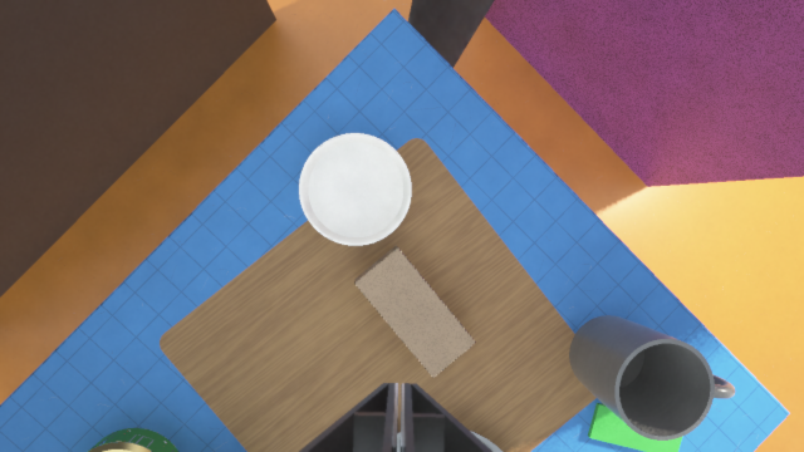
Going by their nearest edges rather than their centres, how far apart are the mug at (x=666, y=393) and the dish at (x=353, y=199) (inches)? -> 7.3
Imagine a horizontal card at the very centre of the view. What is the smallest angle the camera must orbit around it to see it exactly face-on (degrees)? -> 4
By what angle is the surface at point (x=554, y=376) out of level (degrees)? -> 0
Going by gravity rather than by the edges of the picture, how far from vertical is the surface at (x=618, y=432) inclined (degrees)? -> 90
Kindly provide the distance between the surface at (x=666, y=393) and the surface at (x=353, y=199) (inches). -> 11.8
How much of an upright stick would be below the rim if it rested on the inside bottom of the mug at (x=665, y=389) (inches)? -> 3.4
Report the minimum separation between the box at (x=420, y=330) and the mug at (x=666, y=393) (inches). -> 3.5
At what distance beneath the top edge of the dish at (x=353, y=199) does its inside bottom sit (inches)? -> 0.6
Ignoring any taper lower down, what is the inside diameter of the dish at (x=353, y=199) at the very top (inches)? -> 3.5
